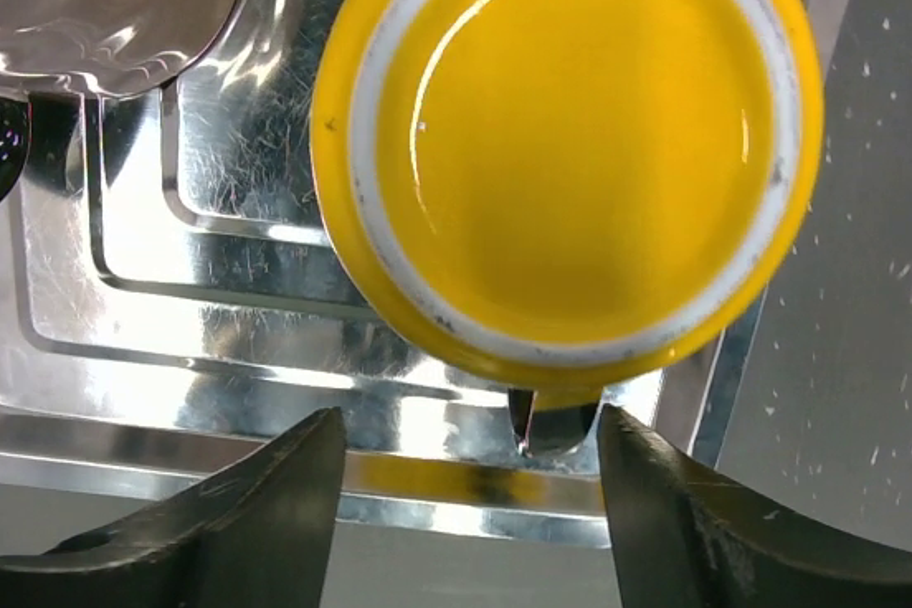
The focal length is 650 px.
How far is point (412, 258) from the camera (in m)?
0.102
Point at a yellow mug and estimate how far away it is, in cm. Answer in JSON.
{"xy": [564, 137], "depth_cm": 9.9}
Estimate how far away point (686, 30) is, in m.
0.093
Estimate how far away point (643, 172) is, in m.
0.101
